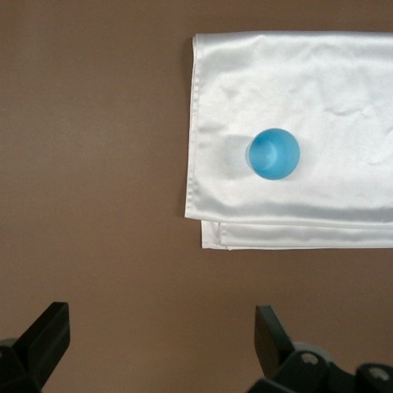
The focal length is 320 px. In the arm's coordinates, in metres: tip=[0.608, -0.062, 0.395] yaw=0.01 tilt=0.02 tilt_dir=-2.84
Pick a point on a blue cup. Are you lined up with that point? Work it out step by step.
Blue cup: pixel (273, 154)
Spot straight below the gripper: (180, 214)
Gap right in the picture ≈ 0.136 m
Gap up in the picture ≈ 0.098 m
Picture right, in the arm's axes = (cos(yaw), sin(yaw)) = (cos(0.01), sin(0.01)) = (1.000, 0.010)
Picture up, in the arm's axes = (-sin(yaw), cos(yaw)) = (-0.010, 1.000)
Move = gap right × picture right + gap up × picture up = 0.136 × (1.000, 0.010) + 0.098 × (-0.010, 1.000) = (0.135, 0.099) m
New position = tip + move = (0.608, -0.062) + (0.135, 0.099) = (0.743, 0.037) m
Length of the move = √(0.135² + 0.099²) = 0.167 m
Lined up (within 0.02 m)? 0.167 ≥ 0.02, so no
